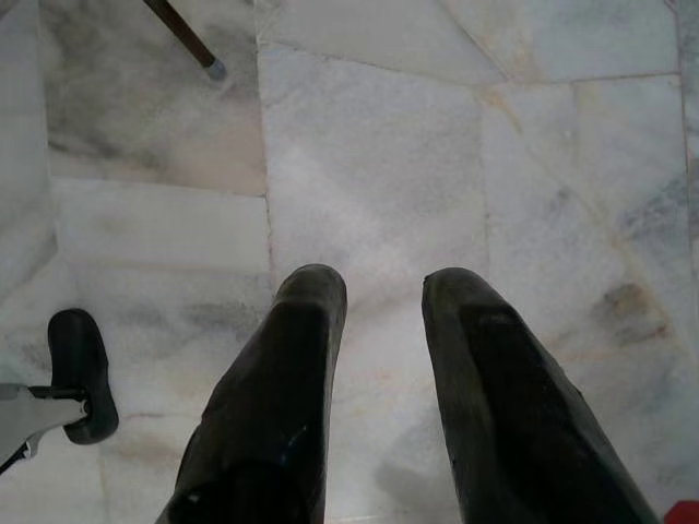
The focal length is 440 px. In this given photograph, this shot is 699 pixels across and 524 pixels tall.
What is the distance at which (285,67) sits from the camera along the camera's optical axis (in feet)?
2.146

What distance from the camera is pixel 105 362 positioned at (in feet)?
2.163

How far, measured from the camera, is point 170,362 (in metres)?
0.664

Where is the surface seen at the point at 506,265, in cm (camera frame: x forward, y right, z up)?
(67.4, 24.4, -1.1)

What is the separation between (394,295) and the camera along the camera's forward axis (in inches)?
26.33

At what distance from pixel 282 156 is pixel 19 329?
0.471m

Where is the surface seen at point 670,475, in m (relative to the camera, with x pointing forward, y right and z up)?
(0.699, 0.515, -0.346)

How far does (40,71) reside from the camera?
0.649m

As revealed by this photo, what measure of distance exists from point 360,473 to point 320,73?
0.610 meters

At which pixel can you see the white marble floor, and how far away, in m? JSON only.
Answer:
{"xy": [437, 142], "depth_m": 0.666}

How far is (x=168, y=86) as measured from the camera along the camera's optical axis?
651 millimetres

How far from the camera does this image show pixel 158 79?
0.650 metres

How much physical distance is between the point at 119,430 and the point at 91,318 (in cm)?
17.6

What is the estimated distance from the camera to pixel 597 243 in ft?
2.229

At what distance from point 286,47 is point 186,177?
245mm
